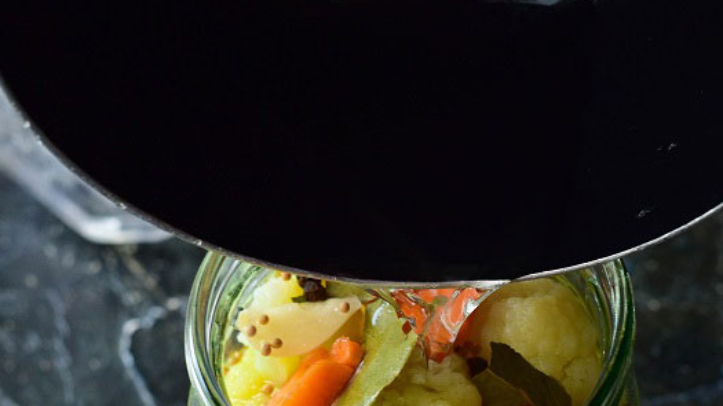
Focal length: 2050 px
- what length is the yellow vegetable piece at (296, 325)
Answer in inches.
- 1in.
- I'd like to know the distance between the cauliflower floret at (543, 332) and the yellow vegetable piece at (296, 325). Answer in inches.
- 2in.
